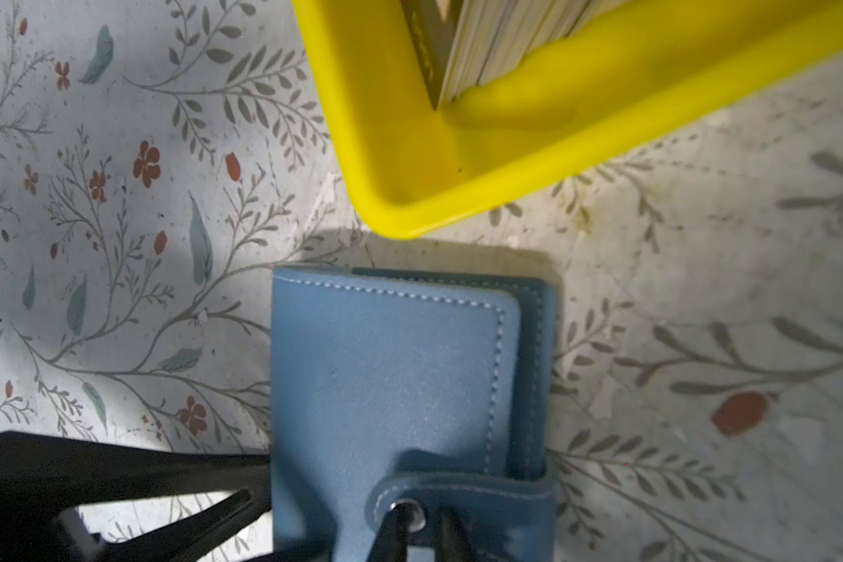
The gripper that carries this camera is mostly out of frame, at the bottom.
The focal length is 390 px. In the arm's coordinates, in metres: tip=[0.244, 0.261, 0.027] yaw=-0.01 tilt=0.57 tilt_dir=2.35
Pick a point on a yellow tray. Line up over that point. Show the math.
Yellow tray: pixel (709, 36)
Going straight down, the gripper lands at: (426, 532)
Offset right in the image ≈ 0.055 m
Offset up in the image ≈ 0.103 m
Image right, in the arm's axes = (cos(yaw), sin(yaw)) = (cos(-0.01), sin(-0.01)) = (1.000, -0.010)
Image up, in the arm's axes = (-sin(yaw), cos(yaw)) = (0.010, 1.000)
Move = offset right × image right + offset up × image up = 0.055 × (1.000, -0.010) + 0.103 × (0.010, 1.000) = (0.056, 0.102) m
Goal = tip + move = (0.244, 0.261) + (0.056, 0.102) = (0.300, 0.363) m
Length of the move = √(0.056² + 0.102²) = 0.116 m
Lined up to begin with (within 0.02 m)? 0.116 ≥ 0.02, so no
